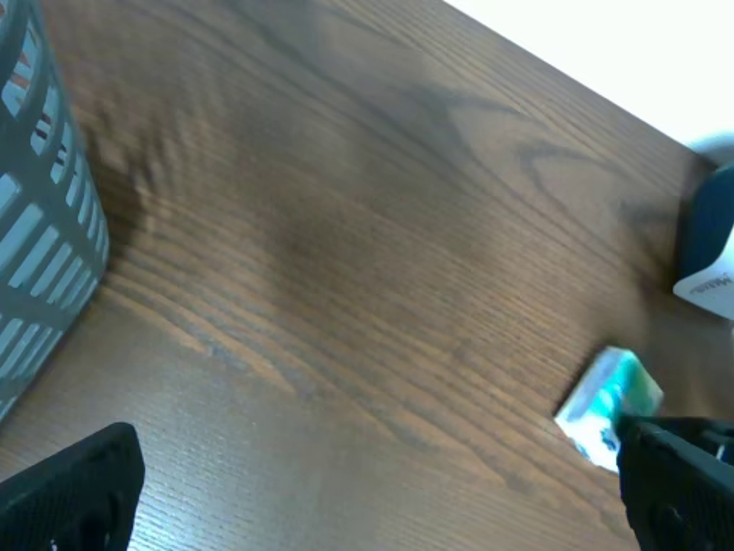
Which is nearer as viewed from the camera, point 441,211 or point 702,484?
point 702,484

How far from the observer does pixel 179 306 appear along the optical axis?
0.321 metres

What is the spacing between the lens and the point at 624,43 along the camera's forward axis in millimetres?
402

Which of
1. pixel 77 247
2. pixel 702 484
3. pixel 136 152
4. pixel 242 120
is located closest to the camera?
pixel 702 484

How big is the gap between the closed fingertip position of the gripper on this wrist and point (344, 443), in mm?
243

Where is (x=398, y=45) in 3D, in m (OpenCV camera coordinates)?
(0.026, -0.191, 0.411)

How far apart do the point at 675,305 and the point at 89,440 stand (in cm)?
45.4

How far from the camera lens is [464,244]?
382 millimetres

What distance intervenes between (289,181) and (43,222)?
169mm

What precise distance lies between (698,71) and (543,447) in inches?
12.85

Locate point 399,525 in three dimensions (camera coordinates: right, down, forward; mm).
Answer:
(21, 163, 321)

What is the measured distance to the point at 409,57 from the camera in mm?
410

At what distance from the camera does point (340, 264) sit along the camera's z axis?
354 mm

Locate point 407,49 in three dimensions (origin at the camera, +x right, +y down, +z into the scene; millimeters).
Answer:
(34, -188, 412)

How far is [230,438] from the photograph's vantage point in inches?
12.20

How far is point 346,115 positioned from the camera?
1.258ft

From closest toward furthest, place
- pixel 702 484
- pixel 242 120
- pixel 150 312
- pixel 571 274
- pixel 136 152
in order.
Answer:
1. pixel 702 484
2. pixel 150 312
3. pixel 136 152
4. pixel 242 120
5. pixel 571 274

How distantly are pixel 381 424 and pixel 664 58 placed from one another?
0.369 metres

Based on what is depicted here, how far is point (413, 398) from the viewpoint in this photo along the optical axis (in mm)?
343

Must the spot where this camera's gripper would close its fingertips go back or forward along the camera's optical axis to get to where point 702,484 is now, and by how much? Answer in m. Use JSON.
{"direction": "back", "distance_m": 0.027}

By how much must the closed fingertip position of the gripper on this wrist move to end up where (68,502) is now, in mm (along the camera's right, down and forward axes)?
(-48, 2, -17)

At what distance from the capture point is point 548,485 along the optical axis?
0.351 metres

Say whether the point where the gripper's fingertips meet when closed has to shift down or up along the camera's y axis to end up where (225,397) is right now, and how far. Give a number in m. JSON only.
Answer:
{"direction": "down", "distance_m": 0.043}

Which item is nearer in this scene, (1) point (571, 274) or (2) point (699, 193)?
(1) point (571, 274)

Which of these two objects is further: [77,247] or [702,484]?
[77,247]

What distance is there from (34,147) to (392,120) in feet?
0.851

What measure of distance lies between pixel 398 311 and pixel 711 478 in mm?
289
